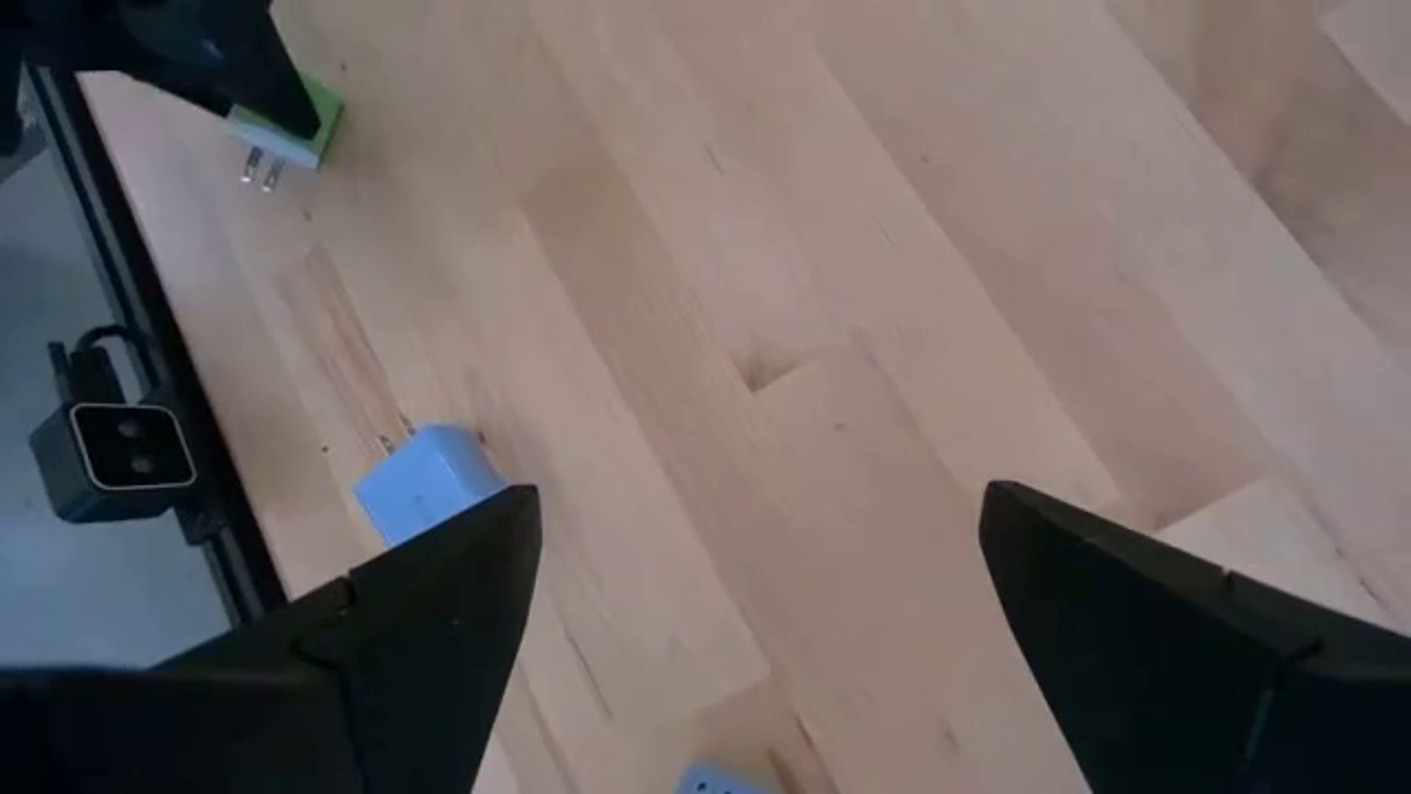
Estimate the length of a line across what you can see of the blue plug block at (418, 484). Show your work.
True size ≈ 5.0 cm
Opposite edges: (369, 514), (479, 448)
Size in pixels = √((479 - 369)² + (514 - 448)²) = 128 px
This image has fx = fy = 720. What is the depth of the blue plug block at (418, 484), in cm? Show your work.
Distance from the camera = focal length × true size / size in pixels = 720 × 5.0 / 128 = 28.1 cm
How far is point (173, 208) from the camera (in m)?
0.368
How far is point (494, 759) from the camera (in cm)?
29.8
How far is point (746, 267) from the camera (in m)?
0.290
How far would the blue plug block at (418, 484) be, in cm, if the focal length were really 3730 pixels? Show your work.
Distance from the camera = focal length × true size / size in pixels = 3730 × 5.0 / 128 = 145.7 cm
